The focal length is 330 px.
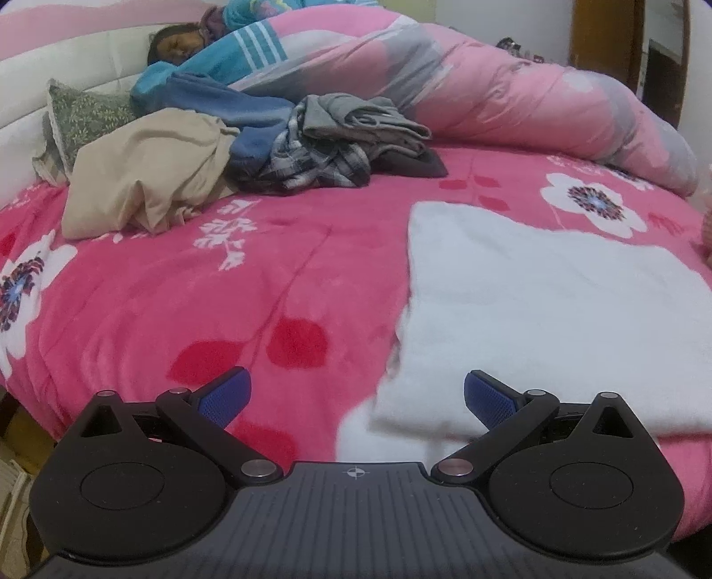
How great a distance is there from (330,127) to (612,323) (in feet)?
1.414

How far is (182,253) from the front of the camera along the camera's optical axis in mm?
288

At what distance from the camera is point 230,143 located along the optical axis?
0.410 metres

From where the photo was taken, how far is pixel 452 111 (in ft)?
1.878

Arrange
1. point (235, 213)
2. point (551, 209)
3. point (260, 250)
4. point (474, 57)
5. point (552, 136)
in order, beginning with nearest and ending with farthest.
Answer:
point (260, 250) → point (235, 213) → point (551, 209) → point (474, 57) → point (552, 136)

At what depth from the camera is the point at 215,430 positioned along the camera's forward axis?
74 millimetres

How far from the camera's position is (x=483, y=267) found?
283 millimetres

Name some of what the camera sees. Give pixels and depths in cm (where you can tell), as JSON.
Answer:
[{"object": "folded white cloth", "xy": [548, 312], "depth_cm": 24.2}, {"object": "green patterned pillow", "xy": [85, 116]}, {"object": "pink flowered blanket", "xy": [187, 290], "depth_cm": 25.8}, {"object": "beige garment", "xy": [147, 174], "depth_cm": 32.7}]

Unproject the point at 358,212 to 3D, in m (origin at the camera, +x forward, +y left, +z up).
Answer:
(0.386, 0.001, 0.096)

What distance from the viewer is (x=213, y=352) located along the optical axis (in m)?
0.214

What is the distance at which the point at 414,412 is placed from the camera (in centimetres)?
17.3

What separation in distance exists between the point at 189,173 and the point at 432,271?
0.315 meters

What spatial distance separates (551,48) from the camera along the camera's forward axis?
1624 millimetres

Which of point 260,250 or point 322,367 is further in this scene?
point 260,250

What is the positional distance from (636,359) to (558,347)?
92 mm

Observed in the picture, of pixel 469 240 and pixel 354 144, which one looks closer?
pixel 469 240

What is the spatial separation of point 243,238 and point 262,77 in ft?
1.269

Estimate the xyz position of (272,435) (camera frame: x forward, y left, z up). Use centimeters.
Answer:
(17.5, 4.9, -8.0)
